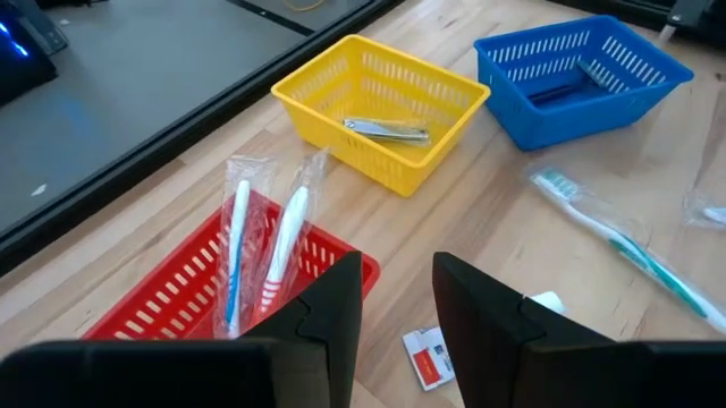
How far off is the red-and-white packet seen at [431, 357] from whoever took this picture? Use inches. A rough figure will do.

9 inches

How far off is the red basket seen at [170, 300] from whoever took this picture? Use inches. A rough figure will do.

9 inches

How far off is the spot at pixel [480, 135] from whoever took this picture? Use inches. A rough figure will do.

14 inches

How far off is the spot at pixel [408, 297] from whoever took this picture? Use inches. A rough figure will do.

10 inches

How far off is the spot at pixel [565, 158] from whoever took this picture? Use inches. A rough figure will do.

13 inches

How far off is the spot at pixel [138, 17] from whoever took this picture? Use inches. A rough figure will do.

87 inches

